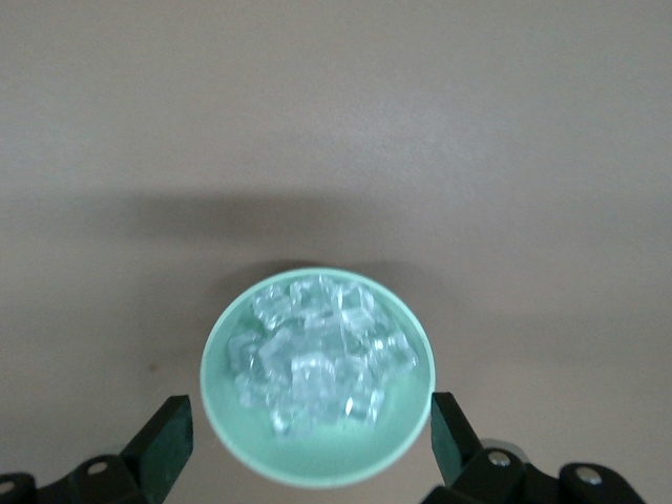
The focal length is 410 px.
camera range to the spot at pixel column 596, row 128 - 25.4 centimeters
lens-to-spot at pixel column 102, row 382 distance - 28.4 centimeters
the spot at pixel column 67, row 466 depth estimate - 29.5 centimeters
